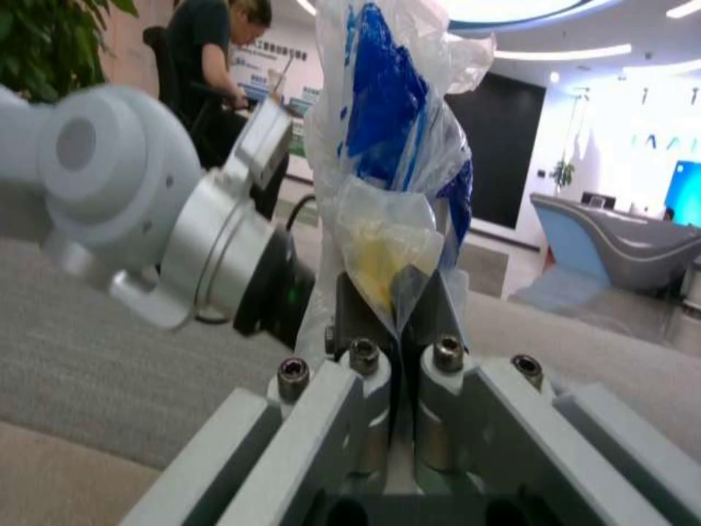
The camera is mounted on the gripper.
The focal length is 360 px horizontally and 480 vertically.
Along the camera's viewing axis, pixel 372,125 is 12.7 cm out.
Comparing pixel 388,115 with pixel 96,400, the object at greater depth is pixel 96,400.
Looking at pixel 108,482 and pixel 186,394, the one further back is pixel 186,394.
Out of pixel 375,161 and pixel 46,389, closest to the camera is pixel 375,161.
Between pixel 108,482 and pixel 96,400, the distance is 27.1 cm.
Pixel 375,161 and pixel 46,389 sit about 111.9 cm from each other.
